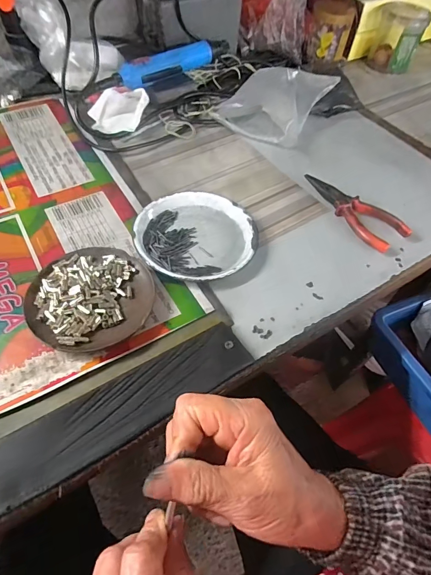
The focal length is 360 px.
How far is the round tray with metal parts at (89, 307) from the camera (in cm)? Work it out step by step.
Opposite edges: (23, 301), (155, 300)
Actual size ≈ 12.5 cm
Apparent size = √((155 - 23)² + (301 - 300)²) = 132 px
Depth = focal length · actual size / apparent size = 360 · 12.5 / 132 = 34.1 cm
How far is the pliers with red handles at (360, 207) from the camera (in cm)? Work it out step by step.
Opposite edges: (305, 175), (409, 236)
Actual size ≈ 15.1 cm
Apparent size = √((409 - 305)² + (236 - 175)²) = 121 px
Depth = focal length · actual size / apparent size = 360 · 15.1 / 121 = 44.9 cm
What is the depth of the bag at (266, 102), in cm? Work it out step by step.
Opposite edges: (210, 113), (339, 77)
Actual size ≈ 20.8 cm
Apparent size = √((339 - 210)² + (113 - 77)²) = 134 px
Depth = focal length · actual size / apparent size = 360 · 20.8 / 134 = 55.9 cm
